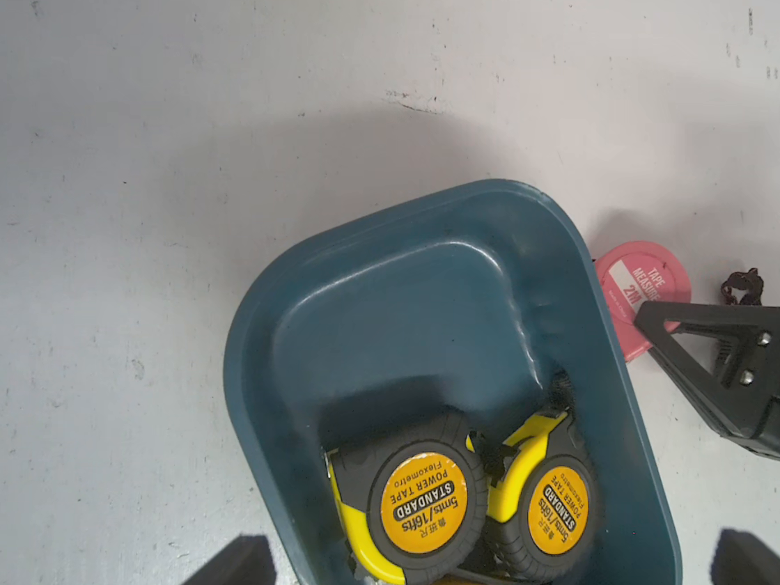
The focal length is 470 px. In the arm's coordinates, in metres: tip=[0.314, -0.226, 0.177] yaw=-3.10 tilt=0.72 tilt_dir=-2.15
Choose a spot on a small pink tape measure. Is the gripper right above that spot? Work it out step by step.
Small pink tape measure: pixel (641, 273)
Going straight down, the gripper lands at: (317, 409)
Gap right in the picture ≈ 0.192 m
Gap up in the picture ≈ 0.069 m
Picture right, in the arm's axes = (cos(yaw), sin(yaw)) = (cos(-3.10), sin(-3.10)) = (-0.999, -0.042)
Picture up, in the arm's axes = (-sin(yaw), cos(yaw)) = (0.042, -0.999)
Move = gap right * picture right + gap up * picture up = 0.192 * (-0.999, -0.042) + 0.069 * (0.042, -0.999) = (-0.189, -0.077) m
Target = tip + move = (0.314, -0.226) + (-0.189, -0.077) = (0.125, -0.303) m
Distance to move = sqrt((-0.189)^2 + (-0.077)^2) = 0.204 m
Lined up (within 0.02 m)? 0.204 >= 0.02, so no
